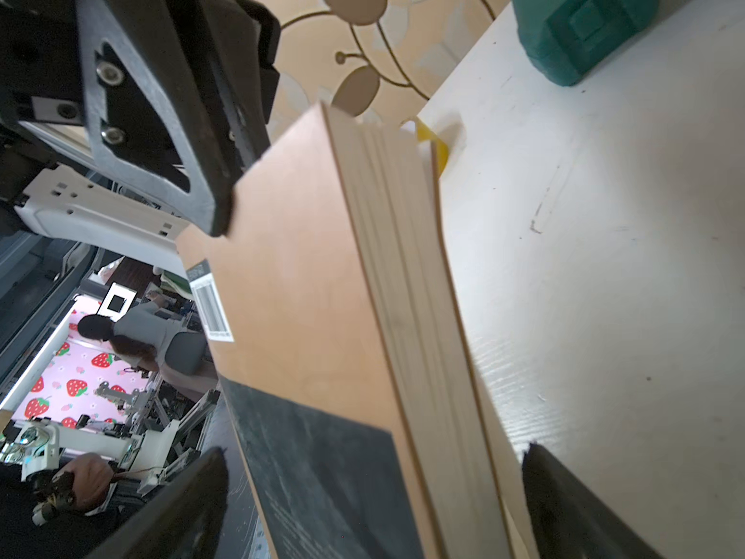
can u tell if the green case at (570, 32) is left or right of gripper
right
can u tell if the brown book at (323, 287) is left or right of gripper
left
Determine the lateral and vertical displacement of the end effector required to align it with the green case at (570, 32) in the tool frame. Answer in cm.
right: 14.3 / up: 13.5
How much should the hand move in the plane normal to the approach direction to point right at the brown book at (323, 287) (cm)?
left: 1.2 / up: 5.1
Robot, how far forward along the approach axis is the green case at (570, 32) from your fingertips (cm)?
22.2
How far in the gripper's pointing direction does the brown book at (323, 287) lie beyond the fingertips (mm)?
9
